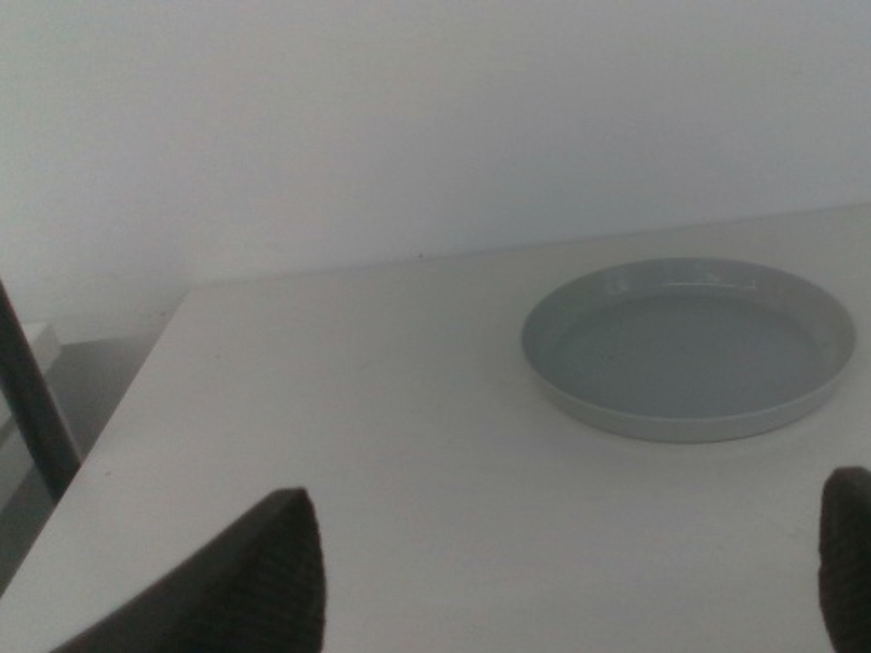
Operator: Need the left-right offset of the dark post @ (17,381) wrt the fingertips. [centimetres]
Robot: Something like 26.3cm left.
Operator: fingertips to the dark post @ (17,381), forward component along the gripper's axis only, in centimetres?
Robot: Something like 26.5cm.
